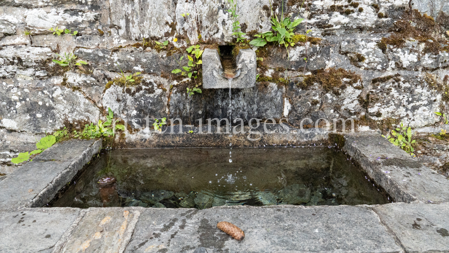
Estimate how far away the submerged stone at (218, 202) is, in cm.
200.8
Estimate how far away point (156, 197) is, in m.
2.070
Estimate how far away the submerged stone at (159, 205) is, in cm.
196.3
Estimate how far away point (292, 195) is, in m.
2.082
